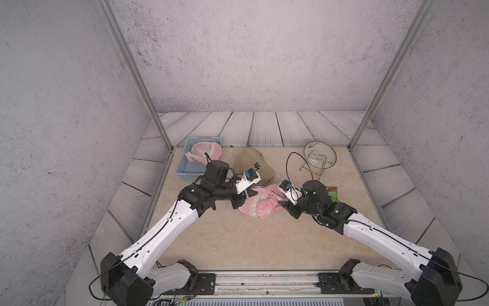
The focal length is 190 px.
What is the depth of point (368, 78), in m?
0.935
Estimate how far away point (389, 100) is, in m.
0.937
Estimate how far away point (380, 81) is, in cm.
94.5
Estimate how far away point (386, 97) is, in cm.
95.8
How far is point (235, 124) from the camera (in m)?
1.135
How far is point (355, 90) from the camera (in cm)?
98.3
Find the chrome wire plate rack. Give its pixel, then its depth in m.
(316, 163), 1.092 m
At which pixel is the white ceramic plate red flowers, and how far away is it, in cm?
(320, 155), 101.3 cm
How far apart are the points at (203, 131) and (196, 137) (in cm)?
6.1
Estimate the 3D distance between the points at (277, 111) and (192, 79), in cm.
47.2
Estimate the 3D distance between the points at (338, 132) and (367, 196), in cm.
41.6
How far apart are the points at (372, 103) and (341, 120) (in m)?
0.174
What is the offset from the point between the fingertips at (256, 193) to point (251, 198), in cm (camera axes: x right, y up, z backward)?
-2.1, -1.9, 1.1
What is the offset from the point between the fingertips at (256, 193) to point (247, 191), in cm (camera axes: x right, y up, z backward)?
-3.5, 1.8, 7.0
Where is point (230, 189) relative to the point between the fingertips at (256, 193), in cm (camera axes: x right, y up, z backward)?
-8.9, 2.7, 8.9
